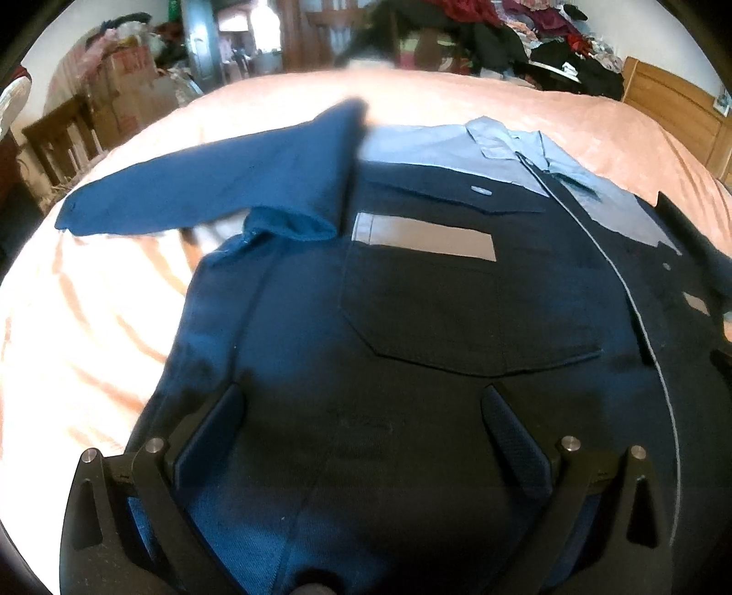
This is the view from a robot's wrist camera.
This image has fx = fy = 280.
Q: For my depth test, please say which of pixel (491, 121) and pixel (212, 274) is the farther object.
A: Pixel (491, 121) is farther.
Q: dist the pale grey collar @ (494, 133) to pixel (482, 124)?
A: The distance is about 19 millimetres.
Q: How far into the scene is the dark blue work shirt @ (412, 321), counting from the camera?
A: I'd say 113 millimetres.
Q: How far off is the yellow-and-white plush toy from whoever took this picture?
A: I don't see the yellow-and-white plush toy anywhere in the frame.
